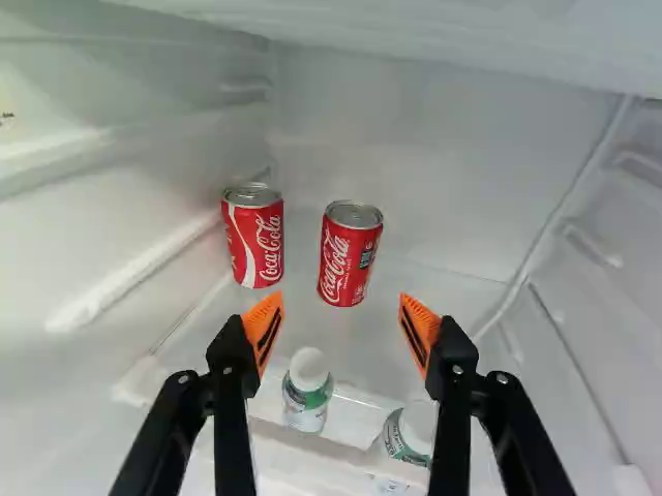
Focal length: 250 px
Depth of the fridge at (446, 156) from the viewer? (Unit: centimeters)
Looks like 28.4 centimeters.
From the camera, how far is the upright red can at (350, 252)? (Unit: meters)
Looks like 0.233 meters.
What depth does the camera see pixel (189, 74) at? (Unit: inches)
Pixel (189, 74) sits about 7.0 inches away.
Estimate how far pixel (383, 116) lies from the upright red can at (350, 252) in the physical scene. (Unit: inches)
The distance is about 6.5 inches.
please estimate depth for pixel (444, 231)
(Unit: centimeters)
About 33.4 centimeters from the camera.
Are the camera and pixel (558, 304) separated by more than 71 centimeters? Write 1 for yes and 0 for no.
0
